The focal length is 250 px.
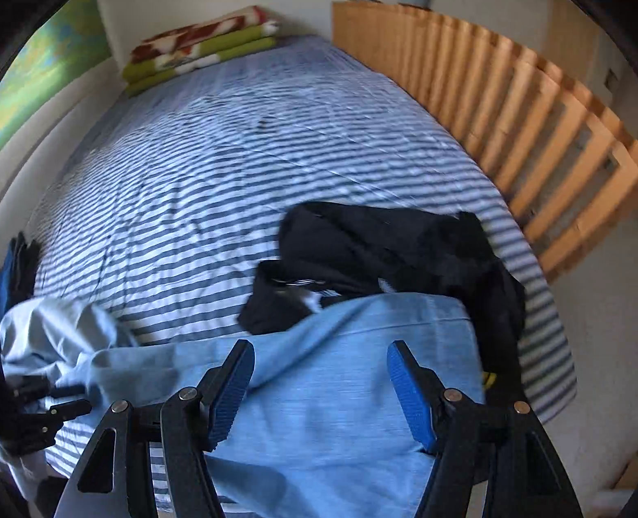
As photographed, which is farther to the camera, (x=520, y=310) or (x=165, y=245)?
(x=165, y=245)

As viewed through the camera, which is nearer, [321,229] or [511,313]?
[511,313]

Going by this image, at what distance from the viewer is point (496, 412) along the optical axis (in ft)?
0.19

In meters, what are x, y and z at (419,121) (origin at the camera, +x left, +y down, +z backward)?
(-0.221, -0.310, -0.475)

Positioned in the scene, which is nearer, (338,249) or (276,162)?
(338,249)

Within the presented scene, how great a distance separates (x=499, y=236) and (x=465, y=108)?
30.0 centimetres

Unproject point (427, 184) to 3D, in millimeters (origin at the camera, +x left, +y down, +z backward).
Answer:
(-172, -120, -369)

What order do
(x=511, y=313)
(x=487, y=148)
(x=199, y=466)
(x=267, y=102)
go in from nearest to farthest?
(x=199, y=466) → (x=511, y=313) → (x=487, y=148) → (x=267, y=102)

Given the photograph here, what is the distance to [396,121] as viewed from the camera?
1.560 ft

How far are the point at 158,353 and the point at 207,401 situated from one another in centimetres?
21.2

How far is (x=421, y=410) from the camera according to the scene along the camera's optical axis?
0.07 m

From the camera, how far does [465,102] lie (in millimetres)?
391

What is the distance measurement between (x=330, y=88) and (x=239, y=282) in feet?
1.92

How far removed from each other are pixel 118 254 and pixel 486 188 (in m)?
0.65

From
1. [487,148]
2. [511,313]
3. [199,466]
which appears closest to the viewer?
[199,466]

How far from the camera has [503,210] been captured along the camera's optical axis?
1.089 ft

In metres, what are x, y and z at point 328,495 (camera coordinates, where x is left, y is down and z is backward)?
(-0.008, 0.186, -0.136)

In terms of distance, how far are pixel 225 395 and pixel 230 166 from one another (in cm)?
42.9

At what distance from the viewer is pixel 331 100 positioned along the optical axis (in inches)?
21.17

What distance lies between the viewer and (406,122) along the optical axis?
47.3cm

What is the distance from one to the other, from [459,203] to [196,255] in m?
0.40

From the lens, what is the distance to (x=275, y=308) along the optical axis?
23.7 centimetres

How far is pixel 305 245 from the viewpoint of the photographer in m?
0.29
